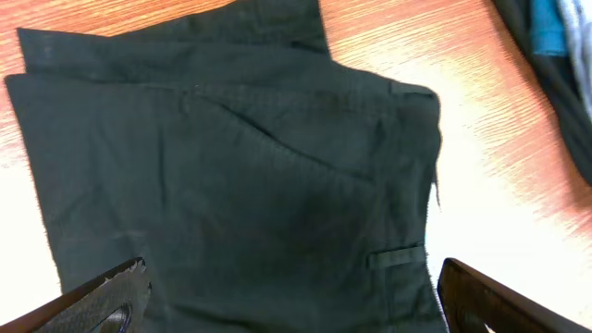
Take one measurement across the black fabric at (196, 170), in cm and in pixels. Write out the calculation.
Actual size ≈ 30.7 cm
Endpoints: (33, 175), (434, 163)
Size in pixels = √((434 − 33)² + (175 − 163)²) = 401 px
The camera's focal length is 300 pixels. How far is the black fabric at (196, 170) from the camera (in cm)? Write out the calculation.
Depth = focal length × actual size / size in pixels = 300 × 30.7 / 401 = 23.0 cm
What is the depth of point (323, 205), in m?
0.243
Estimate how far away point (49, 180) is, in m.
0.194
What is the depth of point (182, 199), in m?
0.215
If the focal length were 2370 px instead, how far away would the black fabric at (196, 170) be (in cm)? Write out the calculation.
Depth = focal length × actual size / size in pixels = 2370 × 30.7 / 401 = 181.4 cm
